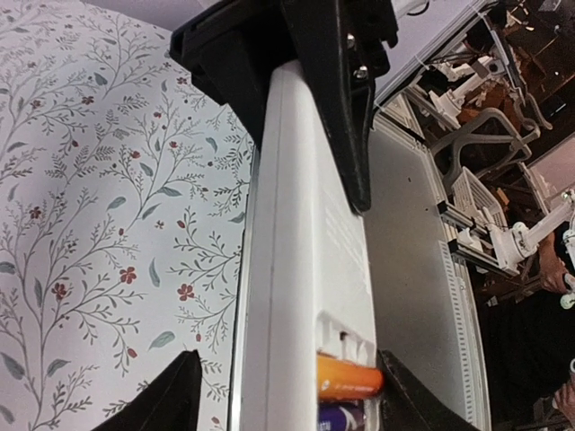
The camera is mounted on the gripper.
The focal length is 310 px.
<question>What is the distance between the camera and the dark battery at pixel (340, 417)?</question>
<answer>Estimated at 0.059 m.</answer>
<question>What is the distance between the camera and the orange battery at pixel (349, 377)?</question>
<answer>Estimated at 0.061 m.</answer>
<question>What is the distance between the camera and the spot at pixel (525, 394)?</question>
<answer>Estimated at 0.581 m.</answer>
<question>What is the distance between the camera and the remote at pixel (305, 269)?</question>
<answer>Estimated at 0.057 m.</answer>
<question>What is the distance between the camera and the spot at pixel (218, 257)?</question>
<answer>Estimated at 0.343 m.</answer>
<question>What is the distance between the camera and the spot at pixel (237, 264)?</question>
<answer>Estimated at 0.352 m.</answer>
